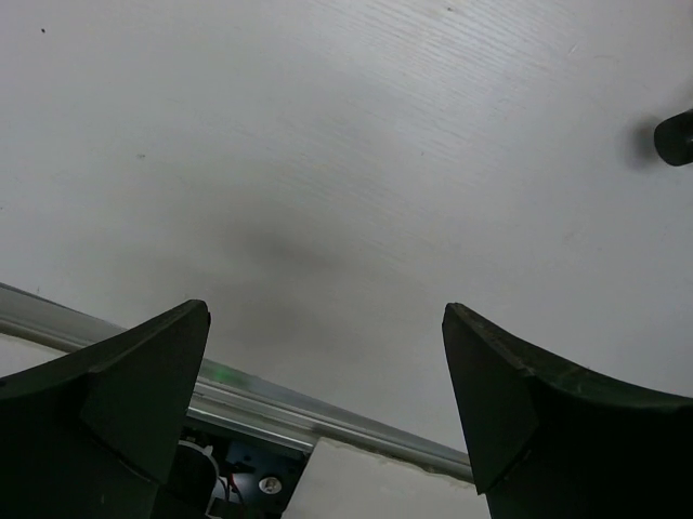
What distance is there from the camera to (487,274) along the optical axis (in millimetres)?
313

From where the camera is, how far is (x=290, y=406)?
0.37m

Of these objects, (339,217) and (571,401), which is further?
(339,217)

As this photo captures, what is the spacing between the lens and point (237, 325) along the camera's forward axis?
12.98 inches

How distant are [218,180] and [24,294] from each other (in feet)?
0.61

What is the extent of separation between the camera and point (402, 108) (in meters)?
0.28

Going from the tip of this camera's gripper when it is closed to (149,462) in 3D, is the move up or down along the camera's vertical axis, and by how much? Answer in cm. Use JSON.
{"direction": "down", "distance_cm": 3.4}

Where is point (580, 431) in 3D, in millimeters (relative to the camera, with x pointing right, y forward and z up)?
(37, 63, -25)

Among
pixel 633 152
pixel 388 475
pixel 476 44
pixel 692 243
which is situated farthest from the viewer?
pixel 388 475

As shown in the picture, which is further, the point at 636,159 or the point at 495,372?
the point at 636,159

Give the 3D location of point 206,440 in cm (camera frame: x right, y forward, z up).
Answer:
(-11.1, 35.5, -14.9)

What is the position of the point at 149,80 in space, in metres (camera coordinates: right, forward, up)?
(-0.121, 0.270, 0.118)

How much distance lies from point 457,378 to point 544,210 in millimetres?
210

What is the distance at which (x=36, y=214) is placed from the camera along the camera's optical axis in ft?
0.99

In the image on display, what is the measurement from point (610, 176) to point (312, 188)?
0.20 m

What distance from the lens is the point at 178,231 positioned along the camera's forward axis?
30.4 centimetres

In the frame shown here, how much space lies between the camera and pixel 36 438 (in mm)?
69

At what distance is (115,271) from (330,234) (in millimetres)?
164

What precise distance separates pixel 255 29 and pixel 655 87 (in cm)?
25.6

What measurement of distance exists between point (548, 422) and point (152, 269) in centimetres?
29.9

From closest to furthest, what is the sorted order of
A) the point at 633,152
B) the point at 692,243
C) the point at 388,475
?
the point at 633,152 → the point at 692,243 → the point at 388,475

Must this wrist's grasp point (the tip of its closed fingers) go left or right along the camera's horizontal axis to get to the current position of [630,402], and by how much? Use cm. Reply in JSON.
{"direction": "right", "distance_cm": 4.7}

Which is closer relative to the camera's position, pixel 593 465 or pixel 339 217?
pixel 593 465

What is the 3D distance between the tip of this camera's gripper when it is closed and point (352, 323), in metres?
0.18

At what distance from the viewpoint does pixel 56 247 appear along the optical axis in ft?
1.01

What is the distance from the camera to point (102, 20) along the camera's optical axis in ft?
0.85

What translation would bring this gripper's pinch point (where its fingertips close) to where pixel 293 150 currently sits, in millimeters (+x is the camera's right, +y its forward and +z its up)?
(-24, 135, 92)
